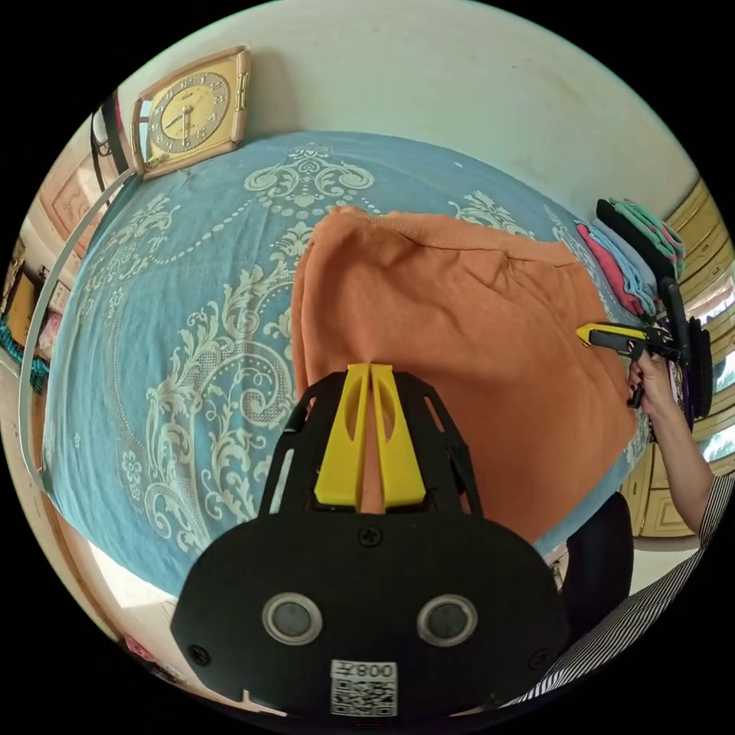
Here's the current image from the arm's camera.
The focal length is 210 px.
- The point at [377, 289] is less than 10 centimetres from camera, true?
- no
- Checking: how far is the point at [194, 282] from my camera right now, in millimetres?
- About 238 millimetres.
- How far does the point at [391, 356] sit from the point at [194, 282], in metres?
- It comes to 0.306 metres.
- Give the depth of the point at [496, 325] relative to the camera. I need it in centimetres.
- Roughly 23.8 centimetres from the viewpoint.
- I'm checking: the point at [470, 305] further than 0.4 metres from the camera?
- no
